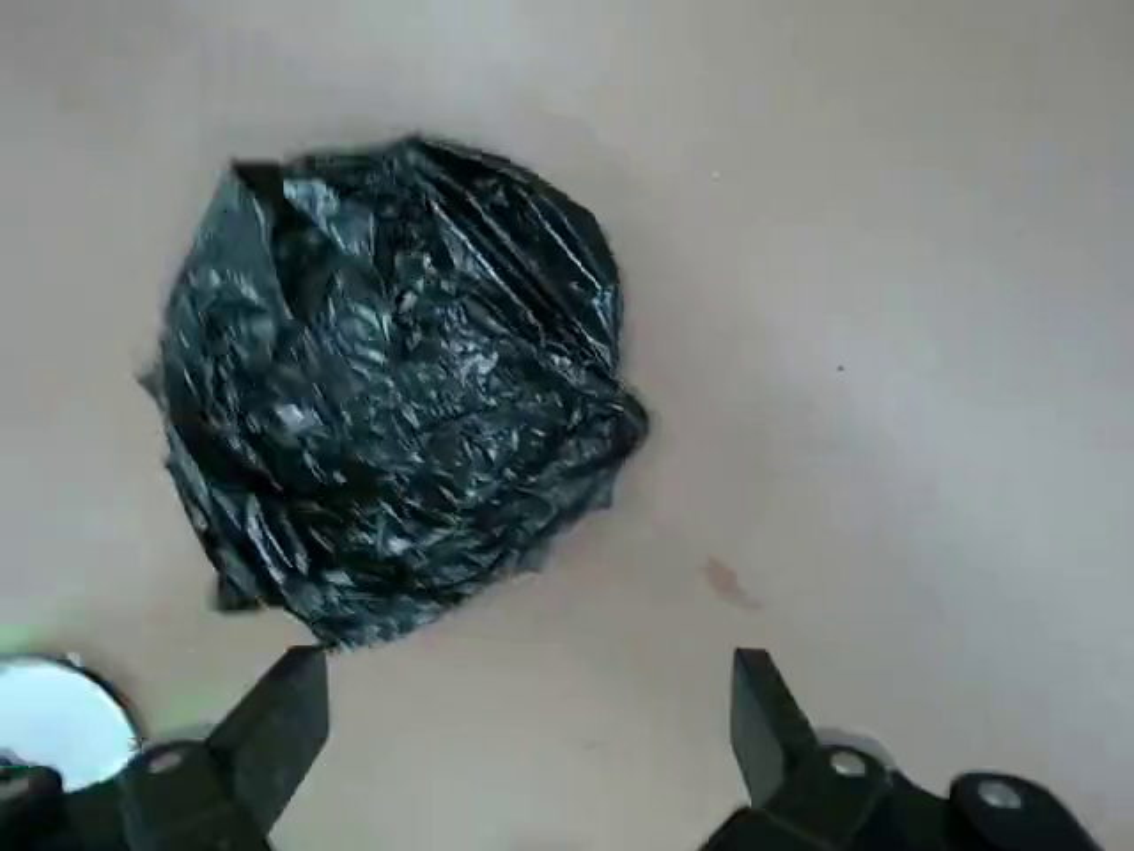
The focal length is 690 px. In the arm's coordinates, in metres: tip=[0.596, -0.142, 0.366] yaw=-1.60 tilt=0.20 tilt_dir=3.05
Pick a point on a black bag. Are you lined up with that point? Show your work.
Black bag: pixel (387, 390)
Going straight down, the gripper lands at: (571, 355)
Error right in the picture ≈ -0.137 m
Error up in the picture ≈ -0.032 m
Picture right, in the arm's axes = (cos(yaw), sin(yaw)) = (cos(-1.60), sin(-1.60)) = (-0.029, -1.000)
Picture up, in the arm's axes = (-sin(yaw), cos(yaw)) = (1.000, -0.029)
Move = error right · picture right + error up · picture up = -0.137 · (-0.029, -1.000) + (-0.032) · (1.000, -0.029) = (-0.028, 0.138) m
New position = tip + move = (0.596, -0.142) + (-0.028, 0.138) = (0.568, -0.004) m
Distance to move = √((-0.028)² + 0.138²) = 0.141 m
Lined up (within 0.02 m)? 0.141 ≥ 0.02, so no
